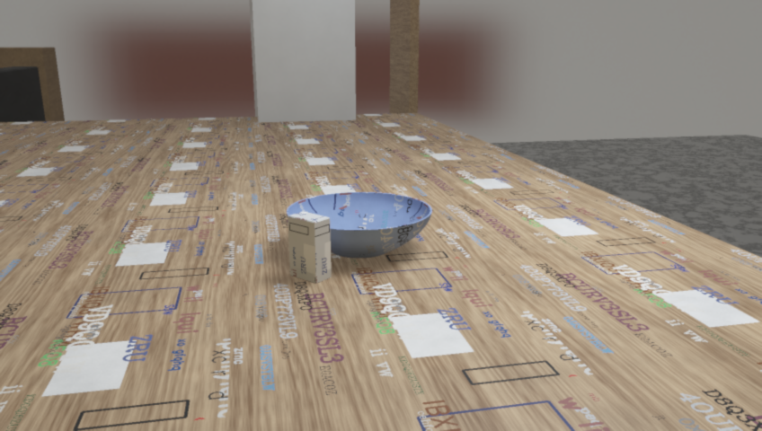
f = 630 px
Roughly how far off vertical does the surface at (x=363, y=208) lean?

40 degrees

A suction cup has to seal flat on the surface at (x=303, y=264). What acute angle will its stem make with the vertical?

90 degrees

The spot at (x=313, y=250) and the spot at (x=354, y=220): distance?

5.7 inches

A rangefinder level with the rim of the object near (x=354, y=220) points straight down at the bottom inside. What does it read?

1.4 inches

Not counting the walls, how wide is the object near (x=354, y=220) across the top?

5.3 inches

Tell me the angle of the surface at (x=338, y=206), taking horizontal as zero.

54 degrees

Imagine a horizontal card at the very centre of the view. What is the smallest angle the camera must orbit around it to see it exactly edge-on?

16 degrees

